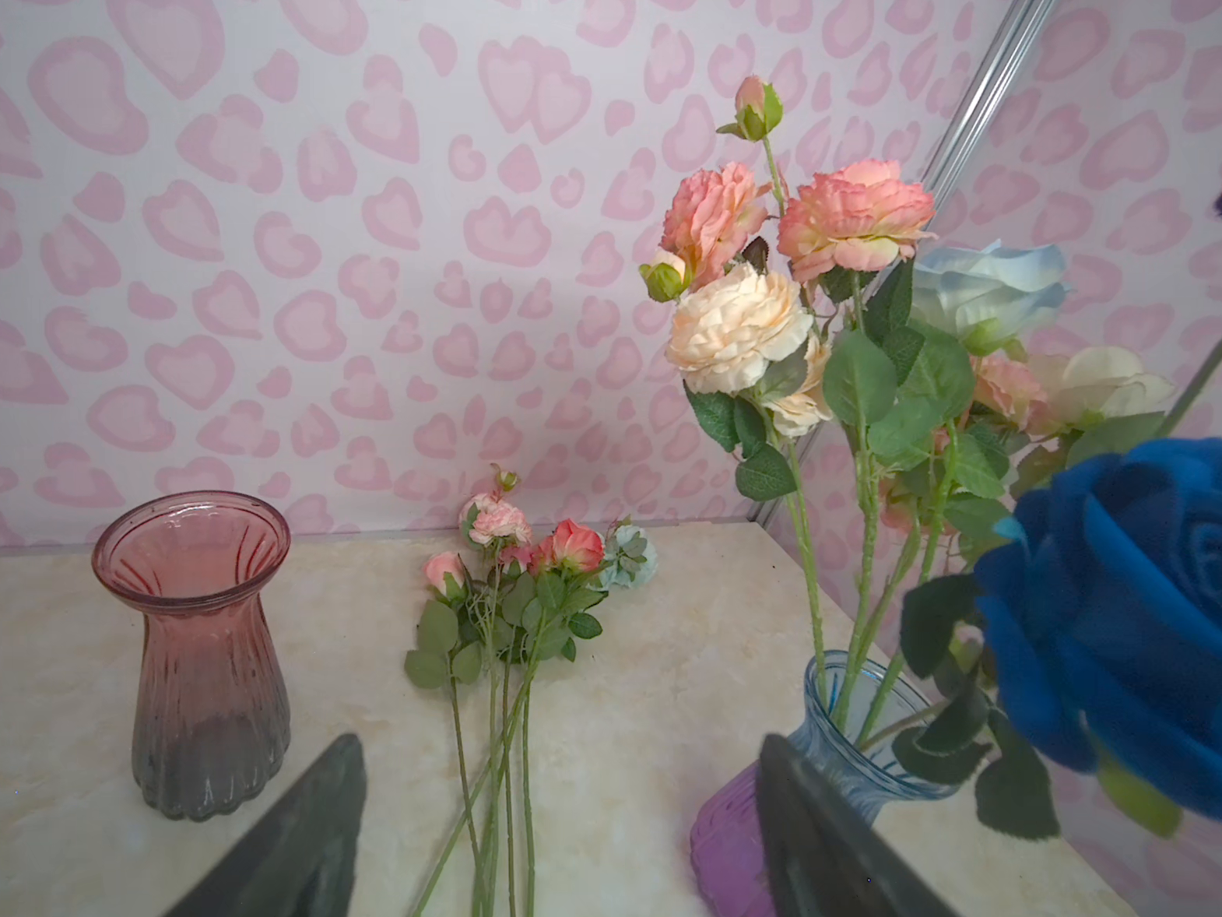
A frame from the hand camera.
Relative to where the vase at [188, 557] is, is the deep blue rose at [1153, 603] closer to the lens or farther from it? Closer
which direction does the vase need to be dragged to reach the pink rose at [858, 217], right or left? Right
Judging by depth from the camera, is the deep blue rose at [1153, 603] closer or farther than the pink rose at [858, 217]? Closer
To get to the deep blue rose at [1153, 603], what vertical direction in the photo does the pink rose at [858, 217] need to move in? Down
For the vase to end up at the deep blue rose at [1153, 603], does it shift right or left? Right
